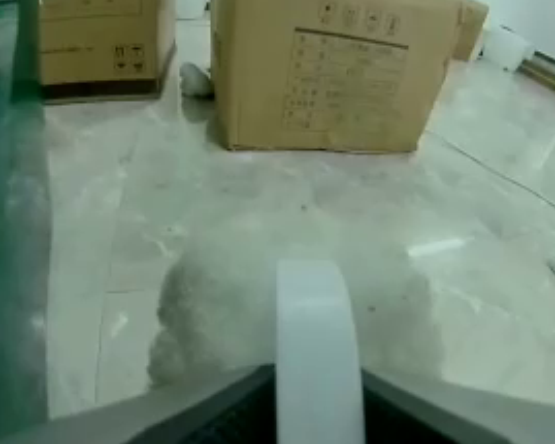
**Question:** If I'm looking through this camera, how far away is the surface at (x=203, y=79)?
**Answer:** Around 948 mm

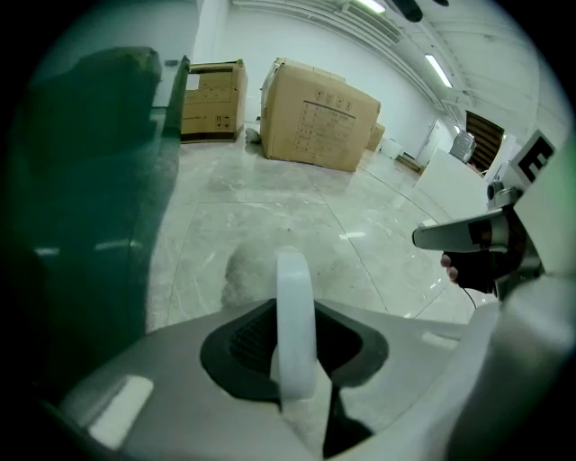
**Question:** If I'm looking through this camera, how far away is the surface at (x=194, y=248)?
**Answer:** Around 234 mm

